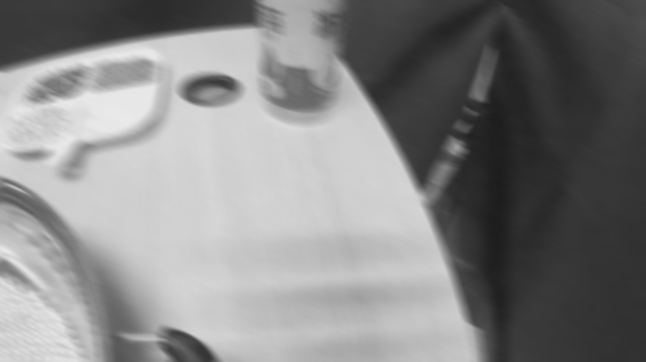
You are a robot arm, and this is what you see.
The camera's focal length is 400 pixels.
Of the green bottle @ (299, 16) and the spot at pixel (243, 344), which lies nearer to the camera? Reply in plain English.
The closer one is the spot at pixel (243, 344).
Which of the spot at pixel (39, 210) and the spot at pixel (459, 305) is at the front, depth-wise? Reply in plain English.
The spot at pixel (39, 210) is nearer.
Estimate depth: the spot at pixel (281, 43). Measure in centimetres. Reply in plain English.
That's 27.8cm.
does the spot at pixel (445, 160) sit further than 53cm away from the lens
Yep
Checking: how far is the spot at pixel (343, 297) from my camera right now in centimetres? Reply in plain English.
22.9cm from the camera.
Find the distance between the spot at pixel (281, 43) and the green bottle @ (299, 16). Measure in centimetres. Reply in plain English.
Roughly 3.0cm.
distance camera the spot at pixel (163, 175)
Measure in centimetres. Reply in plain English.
The camera is 28.1cm from the spot at pixel (163, 175).
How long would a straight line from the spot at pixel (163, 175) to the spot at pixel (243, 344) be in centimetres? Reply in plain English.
15.8cm or so.
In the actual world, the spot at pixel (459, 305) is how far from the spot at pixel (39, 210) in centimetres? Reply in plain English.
It's about 25.5cm.
